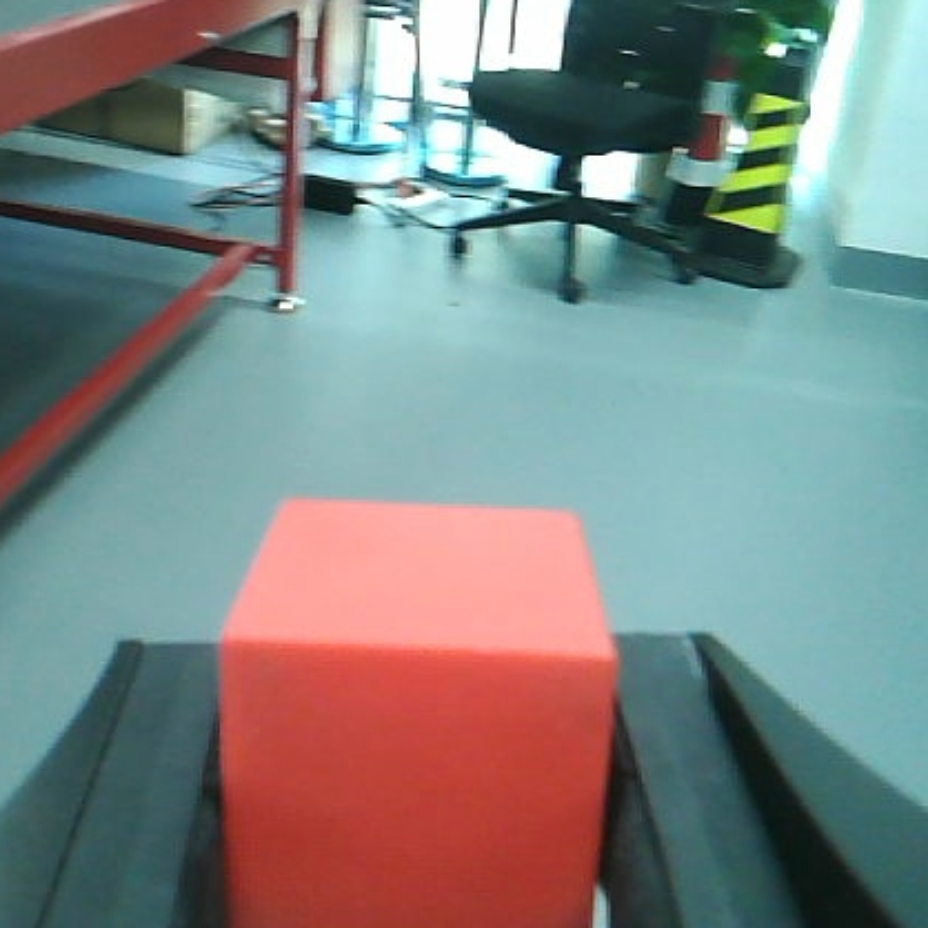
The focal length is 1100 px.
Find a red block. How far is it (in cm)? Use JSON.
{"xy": [418, 669], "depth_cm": 9.1}
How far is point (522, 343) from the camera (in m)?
2.53
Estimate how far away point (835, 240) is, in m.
3.00
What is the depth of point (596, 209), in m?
2.91
